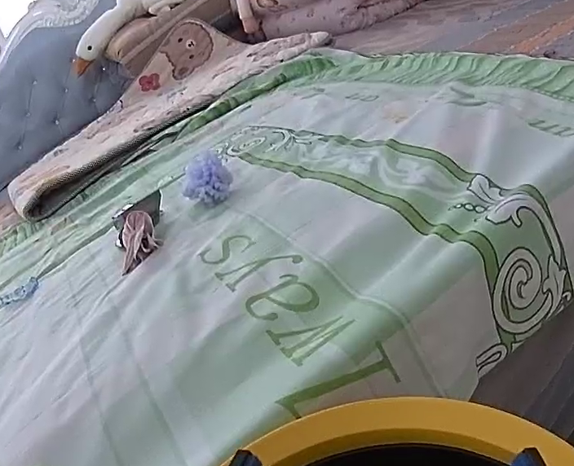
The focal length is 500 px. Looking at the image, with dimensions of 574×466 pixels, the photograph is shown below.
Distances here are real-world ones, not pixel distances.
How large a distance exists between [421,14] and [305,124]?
1018mm

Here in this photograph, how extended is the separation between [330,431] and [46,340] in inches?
14.84

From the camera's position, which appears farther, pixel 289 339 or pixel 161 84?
pixel 161 84

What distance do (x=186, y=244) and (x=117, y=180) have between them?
1.697 ft

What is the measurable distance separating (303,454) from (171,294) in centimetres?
23.6

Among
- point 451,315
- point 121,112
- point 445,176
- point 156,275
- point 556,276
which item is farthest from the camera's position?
point 121,112

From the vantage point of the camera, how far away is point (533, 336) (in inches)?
15.68

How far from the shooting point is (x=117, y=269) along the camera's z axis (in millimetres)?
588

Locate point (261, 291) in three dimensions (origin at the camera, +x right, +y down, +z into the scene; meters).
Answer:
(-0.022, 0.048, 0.416)

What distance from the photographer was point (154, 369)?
378 mm

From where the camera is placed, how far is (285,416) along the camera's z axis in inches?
11.70

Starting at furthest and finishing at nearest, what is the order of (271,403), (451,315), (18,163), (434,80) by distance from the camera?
(18,163) > (434,80) > (451,315) > (271,403)

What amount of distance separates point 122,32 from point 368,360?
195.6 cm

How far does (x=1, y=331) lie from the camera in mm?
601

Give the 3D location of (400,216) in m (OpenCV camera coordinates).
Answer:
(0.099, -0.016, 0.435)

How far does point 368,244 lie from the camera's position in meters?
0.42

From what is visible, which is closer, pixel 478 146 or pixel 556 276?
pixel 556 276

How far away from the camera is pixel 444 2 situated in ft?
5.38

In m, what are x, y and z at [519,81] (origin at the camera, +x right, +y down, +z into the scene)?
(0.304, -0.221, 0.616)

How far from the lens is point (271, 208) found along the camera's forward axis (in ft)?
1.74

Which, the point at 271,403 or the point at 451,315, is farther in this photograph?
the point at 451,315

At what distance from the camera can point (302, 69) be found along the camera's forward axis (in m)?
1.17

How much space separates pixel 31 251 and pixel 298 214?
587mm
